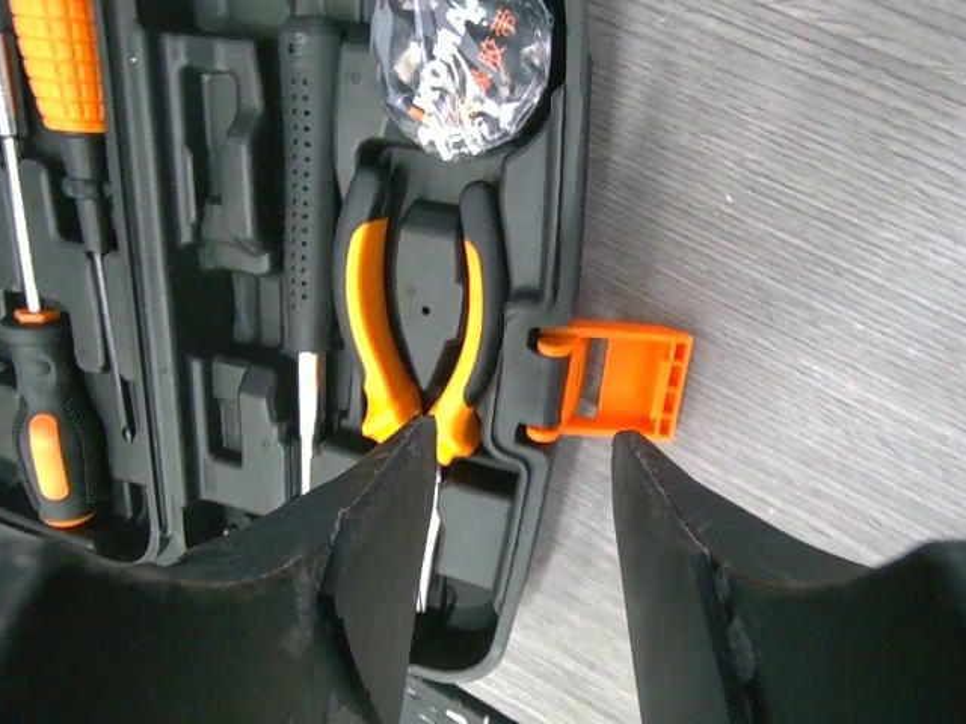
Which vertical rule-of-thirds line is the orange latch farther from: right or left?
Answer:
left
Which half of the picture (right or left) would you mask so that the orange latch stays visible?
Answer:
left
